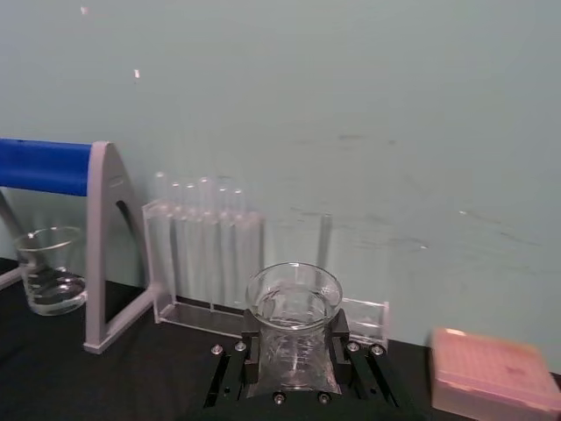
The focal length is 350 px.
Q: Let me know the depth of pixel (370, 111).
A: 4.3 in B: 10.4 in C: 6.7 in D: 16.0 in
A: D
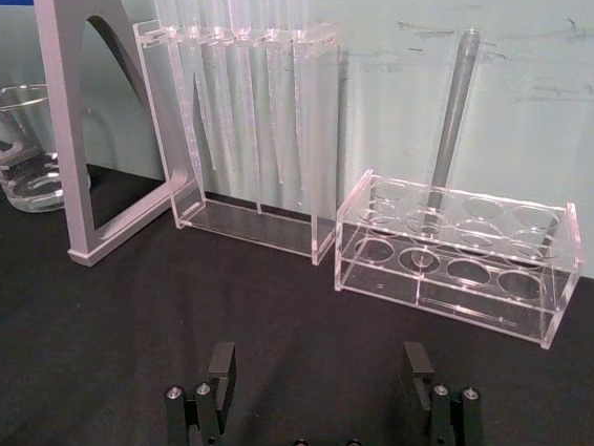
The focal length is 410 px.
Q: Let me know the depth of pixel (501, 323).
A: 16.0 in B: 11.4 in C: 22.6 in D: 31.8 in
A: B
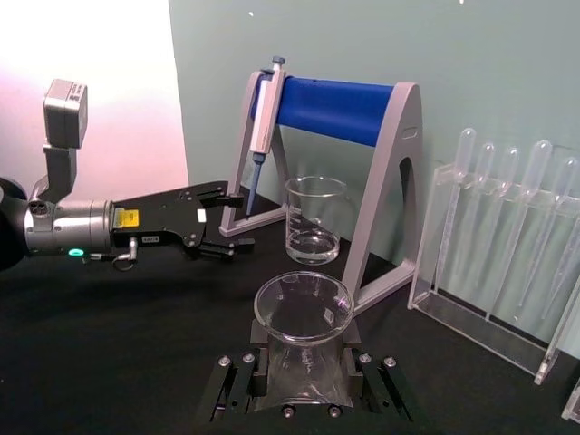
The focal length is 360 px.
Q: Let me know the depth of pixel (128, 161).
A: 26.2 in B: 40.0 in
A: B
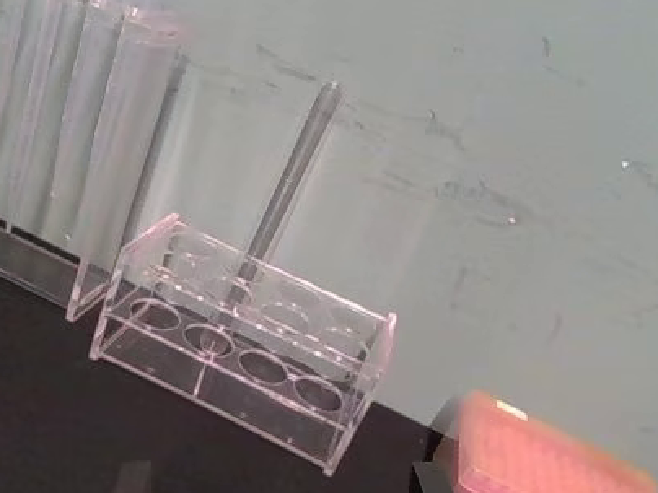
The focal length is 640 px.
Q: Let me know the depth of pixel (548, 43).
A: 52.6 in B: 13.9 in C: 27.1 in D: 7.2 in
A: B
